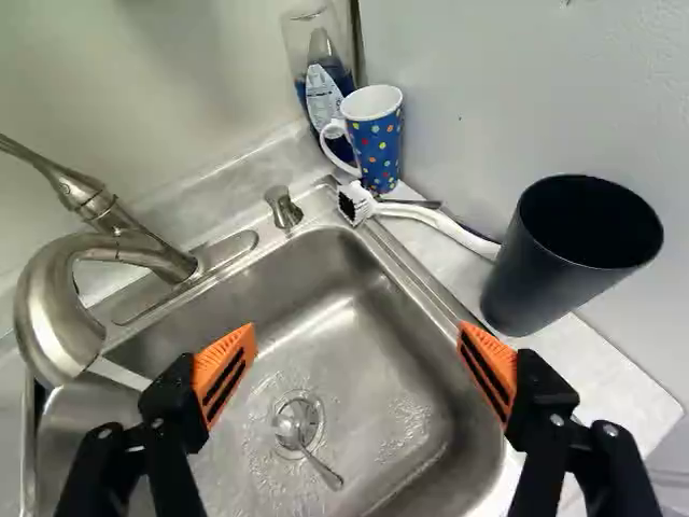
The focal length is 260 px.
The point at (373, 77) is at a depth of 0.394 metres.
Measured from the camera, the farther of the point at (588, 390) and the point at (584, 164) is the point at (588, 390).
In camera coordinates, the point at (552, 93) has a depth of 0.204 metres.
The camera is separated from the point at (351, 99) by 0.371 metres.
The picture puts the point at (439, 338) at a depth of 0.325 metres.
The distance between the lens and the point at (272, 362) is 0.531 metres.
